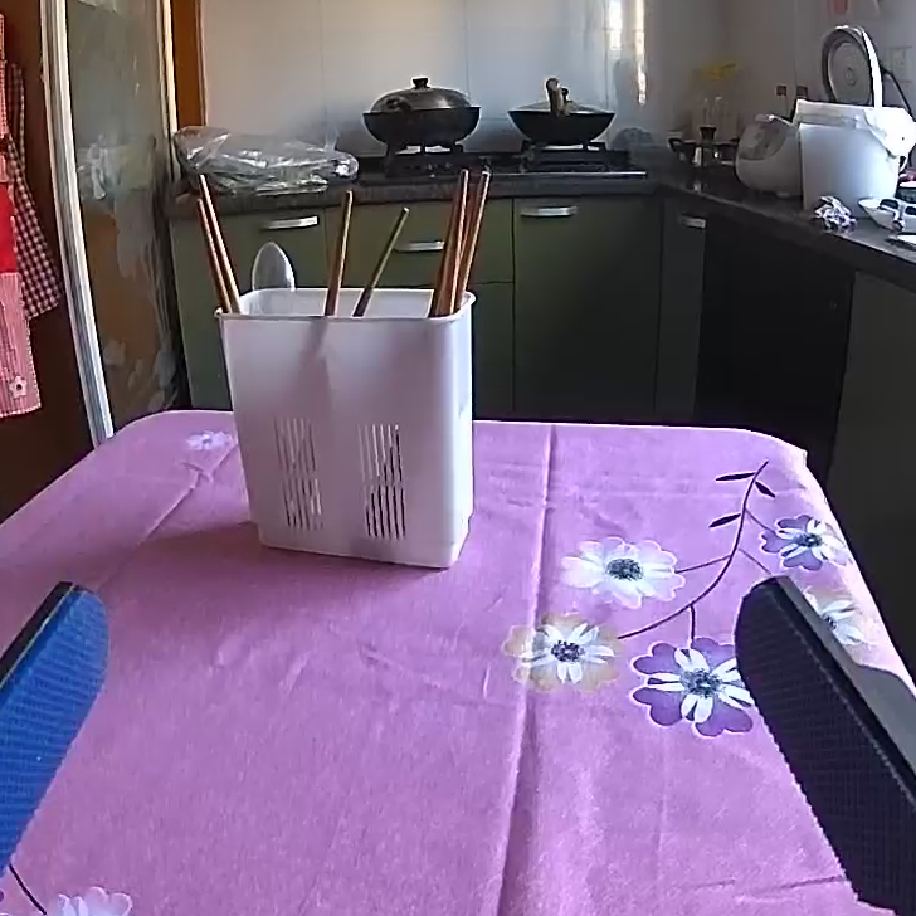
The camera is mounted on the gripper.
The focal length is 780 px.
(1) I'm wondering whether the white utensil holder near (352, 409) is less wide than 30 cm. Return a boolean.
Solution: True
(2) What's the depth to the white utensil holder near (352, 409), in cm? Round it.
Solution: 44 cm
